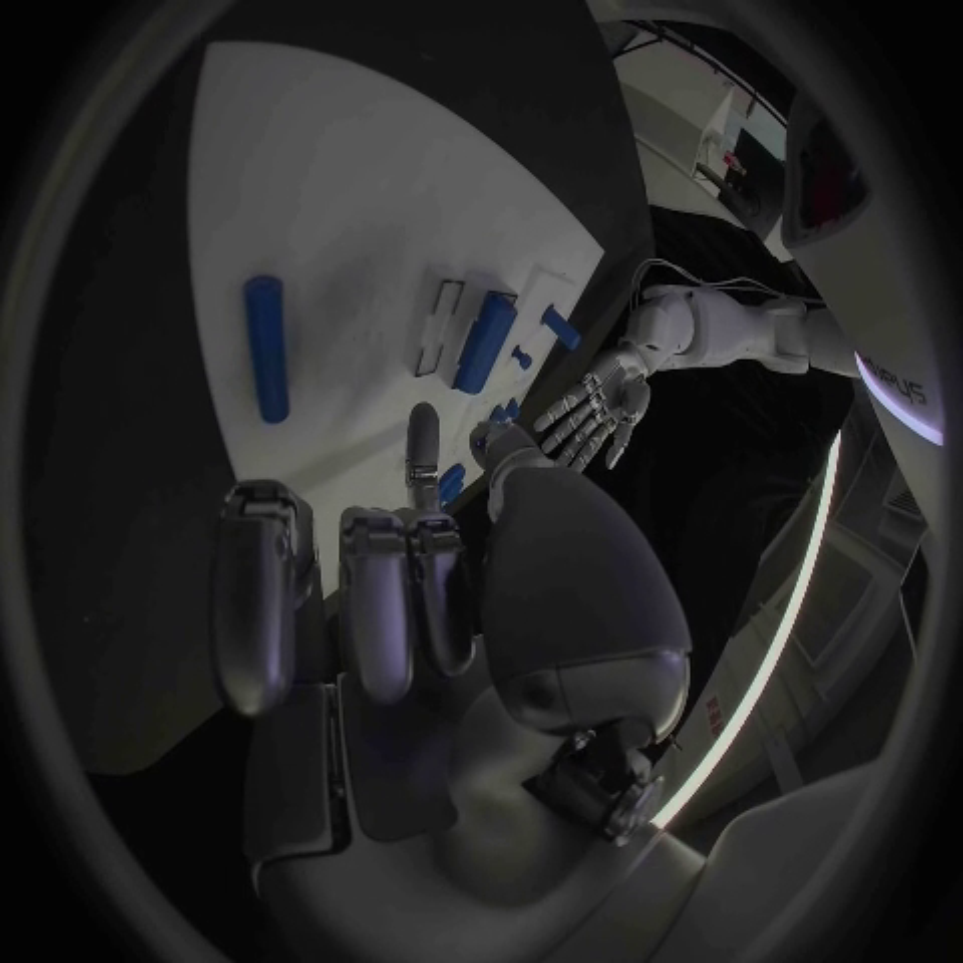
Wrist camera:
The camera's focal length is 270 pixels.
### Where would the bar be in the camera's coordinate system (x right, y down, z forward)? Give x, y, z in inches.
(-3.1, -1.6, 3.1)

